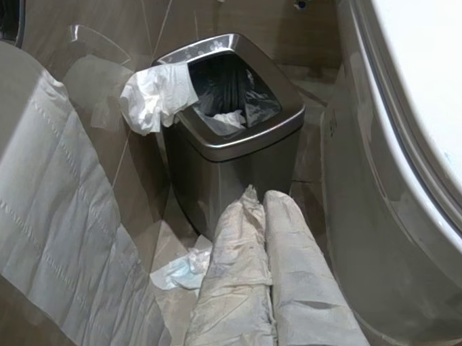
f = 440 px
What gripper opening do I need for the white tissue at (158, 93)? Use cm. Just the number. 10.4
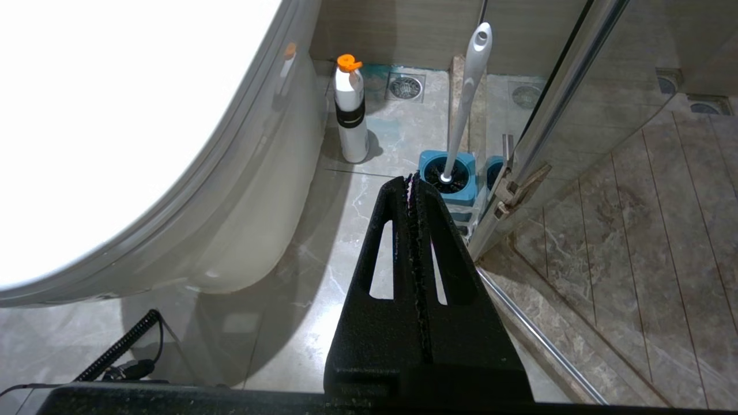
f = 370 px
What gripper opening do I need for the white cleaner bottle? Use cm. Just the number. 5.3
